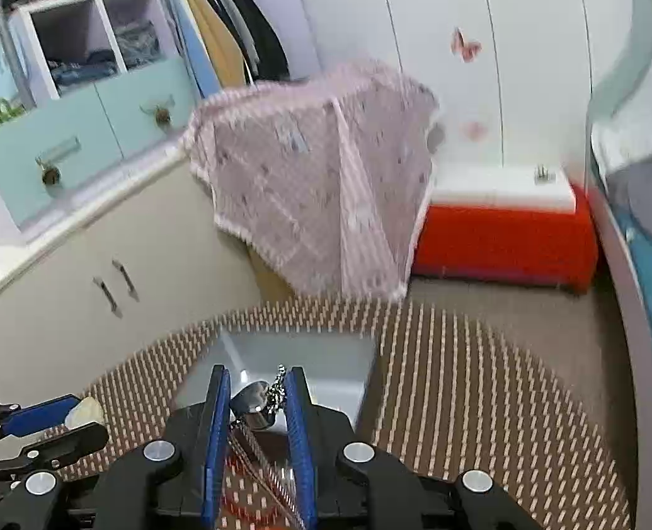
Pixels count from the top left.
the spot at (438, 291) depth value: 1476mm
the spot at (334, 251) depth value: 1067mm
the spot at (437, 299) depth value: 1441mm
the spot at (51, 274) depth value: 682mm
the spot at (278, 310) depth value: 448mm
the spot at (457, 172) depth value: 1453mm
